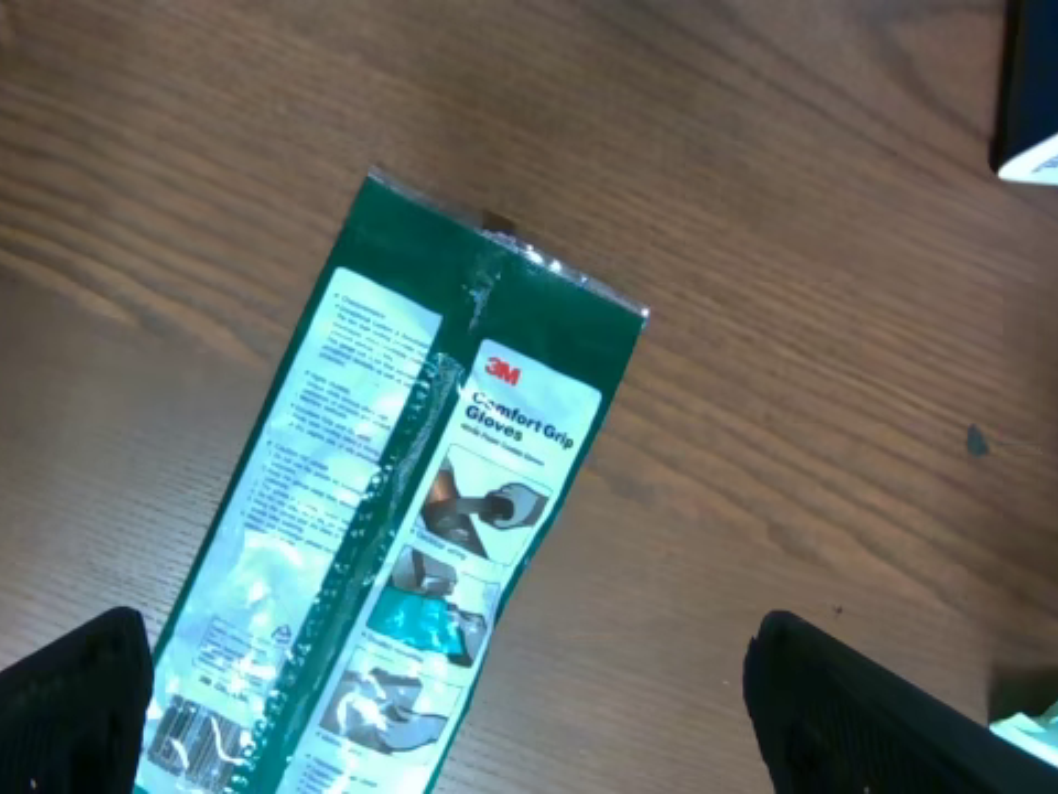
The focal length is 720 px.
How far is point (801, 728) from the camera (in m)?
0.08
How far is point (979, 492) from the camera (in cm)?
34.2
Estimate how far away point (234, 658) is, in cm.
30.6
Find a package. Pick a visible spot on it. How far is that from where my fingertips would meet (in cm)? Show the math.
Where the fingertips would meet: at (437, 651), depth ~ 9.5 cm
Package: at (455, 360), depth ~ 30.6 cm
Ahead = object depth - fingertip depth = 30.6 - 9.5 = 21.1 cm
Right of the fingertips ~ 0.5 cm
Down from the fingertips ~ -5.0 cm
Total distance = sqrt(ahead**2 + right**2 + down**2) = sqrt(21.1**2 + 0.5**2 + (-5.0)**2) = 21.7 cm
